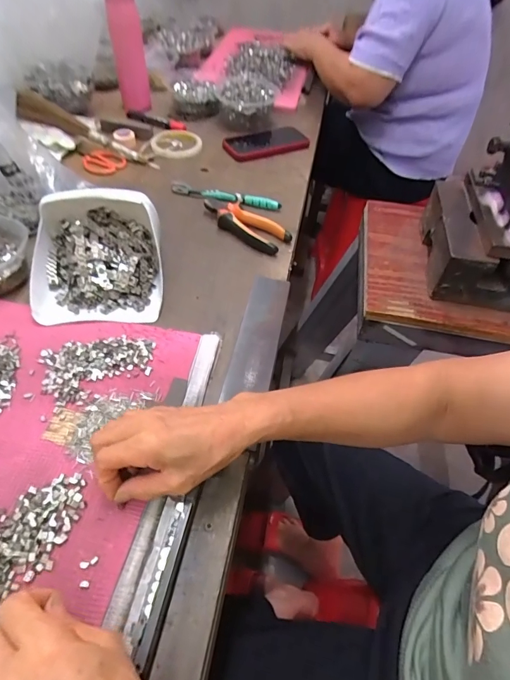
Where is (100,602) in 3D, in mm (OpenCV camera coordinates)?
(-117, 198, 304)

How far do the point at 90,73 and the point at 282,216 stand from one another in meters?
0.53

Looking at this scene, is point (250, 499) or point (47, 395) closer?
point (47, 395)

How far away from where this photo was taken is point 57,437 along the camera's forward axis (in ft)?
1.26

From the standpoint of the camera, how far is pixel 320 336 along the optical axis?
1.07m

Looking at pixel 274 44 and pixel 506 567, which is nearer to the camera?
pixel 506 567

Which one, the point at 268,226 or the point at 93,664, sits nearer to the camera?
the point at 93,664

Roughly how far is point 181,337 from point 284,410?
0.587 ft

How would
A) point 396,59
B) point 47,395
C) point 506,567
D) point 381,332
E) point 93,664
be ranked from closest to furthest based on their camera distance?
point 93,664 < point 506,567 < point 47,395 < point 381,332 < point 396,59

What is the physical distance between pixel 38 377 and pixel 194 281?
0.23 meters

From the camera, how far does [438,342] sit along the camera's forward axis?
0.60 m

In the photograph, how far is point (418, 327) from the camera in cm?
58.6

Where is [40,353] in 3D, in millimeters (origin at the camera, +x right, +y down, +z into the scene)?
(-236, 15, 442)

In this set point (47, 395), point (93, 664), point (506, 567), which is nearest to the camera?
point (93, 664)

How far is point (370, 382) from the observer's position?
14.74 inches

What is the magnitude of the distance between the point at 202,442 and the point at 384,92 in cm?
103.5

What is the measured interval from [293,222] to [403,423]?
15.94 inches

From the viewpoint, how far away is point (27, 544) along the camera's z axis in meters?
0.32

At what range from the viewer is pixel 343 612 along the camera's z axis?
29.06 inches

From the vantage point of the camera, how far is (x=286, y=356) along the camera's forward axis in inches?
46.20

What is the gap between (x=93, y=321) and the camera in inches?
18.90

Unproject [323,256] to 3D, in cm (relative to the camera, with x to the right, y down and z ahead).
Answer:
(30.3, -37.0, 178.0)

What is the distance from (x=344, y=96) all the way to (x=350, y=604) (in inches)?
43.86
